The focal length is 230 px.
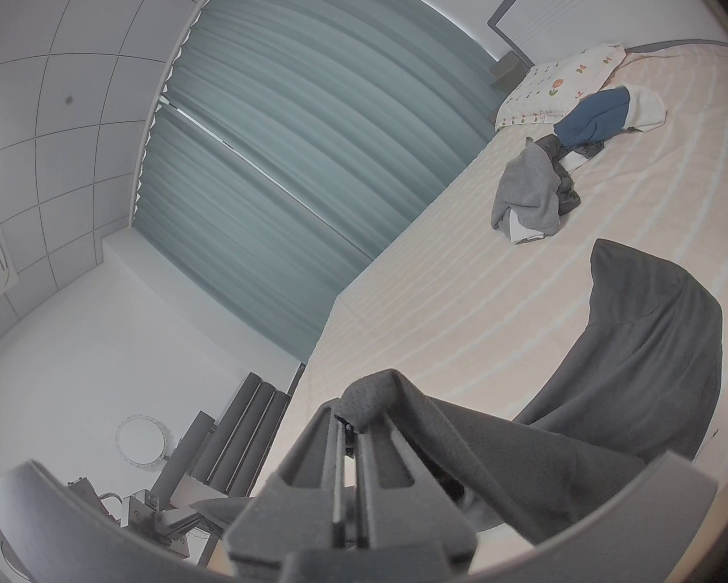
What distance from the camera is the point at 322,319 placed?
2.268 meters

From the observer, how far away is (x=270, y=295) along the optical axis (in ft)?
7.261

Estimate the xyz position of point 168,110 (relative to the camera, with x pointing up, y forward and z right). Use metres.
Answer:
(1.648, 1.257, -1.745)

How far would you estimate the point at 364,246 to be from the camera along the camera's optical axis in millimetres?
1786

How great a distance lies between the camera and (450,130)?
1.261m

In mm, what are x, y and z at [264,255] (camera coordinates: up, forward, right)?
(327, 1958, -905)

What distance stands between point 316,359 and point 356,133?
1441 mm

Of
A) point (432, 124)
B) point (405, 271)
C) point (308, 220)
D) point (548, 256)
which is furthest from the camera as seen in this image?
point (308, 220)

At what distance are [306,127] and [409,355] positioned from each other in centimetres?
161.1

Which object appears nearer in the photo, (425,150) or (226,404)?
(425,150)

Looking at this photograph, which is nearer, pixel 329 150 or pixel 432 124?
pixel 432 124

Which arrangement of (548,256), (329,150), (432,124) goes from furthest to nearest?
1. (329,150)
2. (432,124)
3. (548,256)

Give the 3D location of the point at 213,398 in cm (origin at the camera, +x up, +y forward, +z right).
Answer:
(-117.2, 201.7, -157.9)

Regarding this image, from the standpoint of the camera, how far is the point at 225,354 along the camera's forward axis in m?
2.160

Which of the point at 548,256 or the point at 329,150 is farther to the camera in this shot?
the point at 329,150

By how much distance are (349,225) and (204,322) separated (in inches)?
74.61

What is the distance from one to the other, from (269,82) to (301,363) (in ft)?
9.336

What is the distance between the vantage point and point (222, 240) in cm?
193.2

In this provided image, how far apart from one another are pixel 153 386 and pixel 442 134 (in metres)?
3.339

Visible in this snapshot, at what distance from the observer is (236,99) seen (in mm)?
1237

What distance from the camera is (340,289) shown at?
2039 mm

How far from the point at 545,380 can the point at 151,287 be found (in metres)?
3.025

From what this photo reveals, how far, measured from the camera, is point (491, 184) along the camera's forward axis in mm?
738
